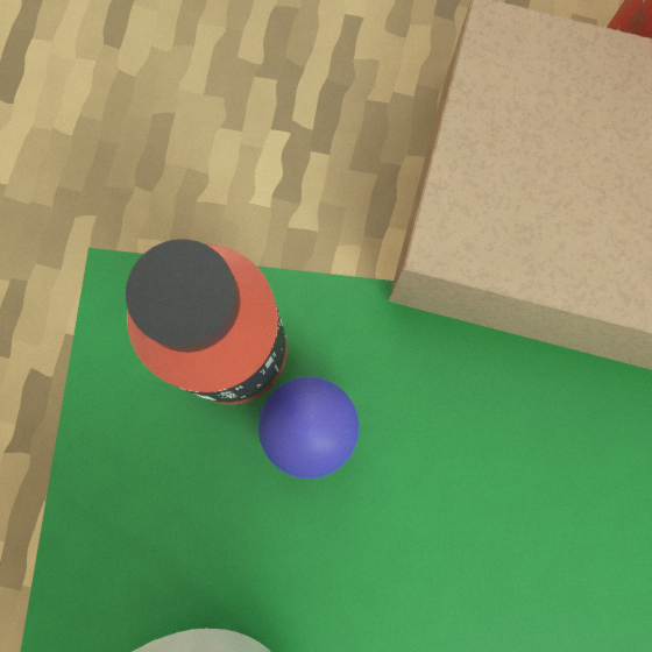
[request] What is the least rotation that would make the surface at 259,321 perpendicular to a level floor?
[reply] about 25 deg
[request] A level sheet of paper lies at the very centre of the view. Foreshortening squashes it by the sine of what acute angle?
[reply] about 81 deg
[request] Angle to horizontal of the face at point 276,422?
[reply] about 38 deg
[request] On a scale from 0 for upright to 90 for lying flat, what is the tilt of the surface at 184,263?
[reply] about 90 deg
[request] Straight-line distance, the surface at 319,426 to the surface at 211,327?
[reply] about 0.085 meters
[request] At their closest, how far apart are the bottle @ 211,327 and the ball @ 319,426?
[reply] about 0.004 meters
